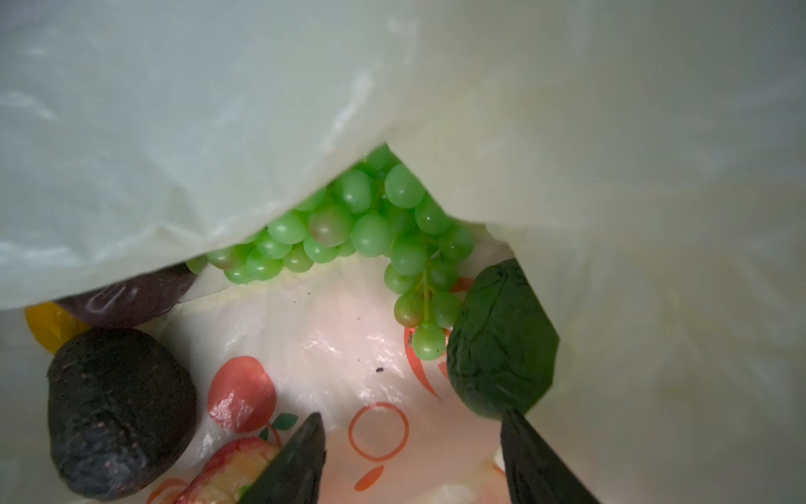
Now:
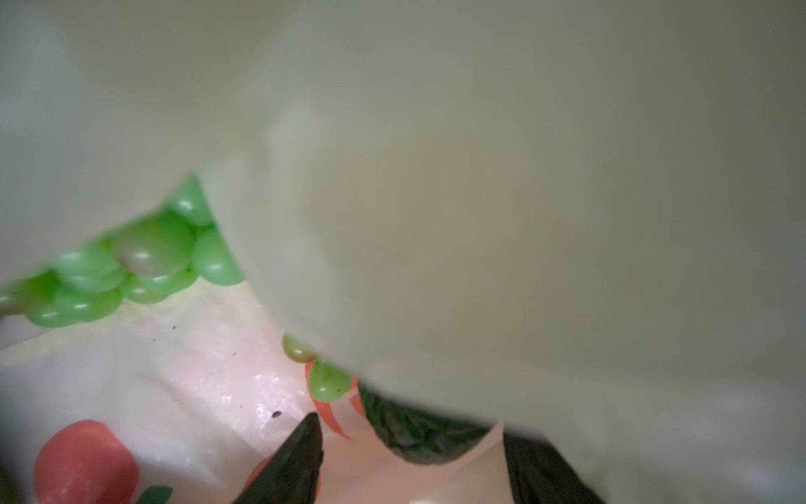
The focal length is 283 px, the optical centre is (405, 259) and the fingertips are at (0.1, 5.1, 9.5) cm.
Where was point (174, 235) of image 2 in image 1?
[342, 217]
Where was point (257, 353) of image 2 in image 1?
[370, 318]
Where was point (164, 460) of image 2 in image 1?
[295, 394]
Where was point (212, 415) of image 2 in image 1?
[328, 364]
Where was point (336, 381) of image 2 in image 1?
[437, 343]
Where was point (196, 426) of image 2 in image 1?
[317, 371]
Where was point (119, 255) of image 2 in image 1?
[312, 228]
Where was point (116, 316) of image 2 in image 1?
[274, 280]
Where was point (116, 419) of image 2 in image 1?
[265, 358]
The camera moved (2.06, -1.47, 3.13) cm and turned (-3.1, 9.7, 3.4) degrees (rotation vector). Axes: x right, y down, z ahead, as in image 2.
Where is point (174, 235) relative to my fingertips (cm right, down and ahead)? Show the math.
Same point in image 1: (342, 217)
Lens distortion: small
With the camera's turn undone = (342, 217) rotated by (3.1, -9.7, -3.4) degrees = (285, 204)
Disparity in x = 285 - 174 = 111 px
Pixels from centre = 285 - 405 = -120 px
Depth = (focal length × move right - pixels from centre × move ahead) / disparity = (283 × 2.06 - (-120) × 3.13) / 111 = (582.98 - (-375.6)) / 111 = 958.58 / 111 = 8.6 cm
Right of the camera = (x - centre x) × depth / focal length = (174 - 405) × 8.6 / 283 = -7.0 cm
Down from the camera = (y - centre y) × depth / focal length = (235 - 259) × 8.6 / 283 = -0.7 cm
Offset = (right, down, depth) - fingertips = (-7.0, -0.7, 8.6) - (0.1, 5.1, 9.5) = (-7.1, -5.8, -0.9) cm
Between the fingers? no
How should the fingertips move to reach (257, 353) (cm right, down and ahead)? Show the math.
Same point in image 1: (370, 318)
Lens distortion: small
With the camera's turn undone = (370, 318) rotated by (3.1, -9.7, -3.4) degrees = (324, 307)
Disparity in x = 324 - 257 = 67 px
Pixels from centre = 324 - 405 = -81 px
Depth = (focal length × move right - pixels from centre × move ahead) / disparity = (283 × 2.06 - (-81) × 3.13) / 67 = (582.98 - (-253.53)) / 67 = 836.51 / 67 = 12.5 cm
Right of the camera ≈ -6.6 cm
Down from the camera ≈ 3.9 cm
Offset = (right, down, depth) - fingertips = (-6.6, 3.9, 12.5) - (0.1, 5.1, 9.5) = (-6.7, -1.2, 3.0) cm
Between the fingers? no
